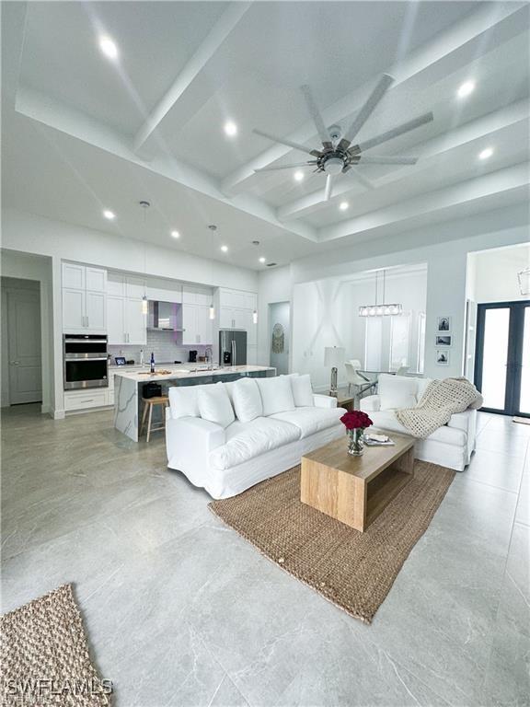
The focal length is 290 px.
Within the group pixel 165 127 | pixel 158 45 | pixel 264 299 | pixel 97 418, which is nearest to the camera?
pixel 158 45

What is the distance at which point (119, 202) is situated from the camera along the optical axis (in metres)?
4.20

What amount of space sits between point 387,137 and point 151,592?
3538mm

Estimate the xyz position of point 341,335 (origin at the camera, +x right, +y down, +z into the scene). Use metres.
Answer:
(2.35, -0.55, 8.91)

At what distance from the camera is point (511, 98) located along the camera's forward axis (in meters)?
2.71

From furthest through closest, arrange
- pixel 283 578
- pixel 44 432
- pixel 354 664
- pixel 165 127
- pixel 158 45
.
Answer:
1. pixel 44 432
2. pixel 165 127
3. pixel 158 45
4. pixel 283 578
5. pixel 354 664

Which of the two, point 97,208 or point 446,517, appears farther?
point 97,208

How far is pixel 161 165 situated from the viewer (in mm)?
3451

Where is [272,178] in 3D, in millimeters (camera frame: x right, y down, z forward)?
(100, -2245, 3729)

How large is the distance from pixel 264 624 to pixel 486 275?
22.5 feet

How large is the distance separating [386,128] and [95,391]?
5939mm

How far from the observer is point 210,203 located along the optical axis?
4191mm

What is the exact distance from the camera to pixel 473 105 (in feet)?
9.12

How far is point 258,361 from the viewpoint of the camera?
8.18 meters

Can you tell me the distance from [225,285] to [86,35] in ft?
17.4

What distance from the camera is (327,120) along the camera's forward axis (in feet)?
9.35

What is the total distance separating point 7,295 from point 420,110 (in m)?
7.65

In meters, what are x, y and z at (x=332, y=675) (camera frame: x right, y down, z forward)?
(0.28, 1.35, 1.22)

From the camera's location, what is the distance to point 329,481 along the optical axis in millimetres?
2266

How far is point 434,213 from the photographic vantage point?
4340 millimetres

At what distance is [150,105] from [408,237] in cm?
429

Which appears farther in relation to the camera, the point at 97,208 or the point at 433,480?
the point at 97,208
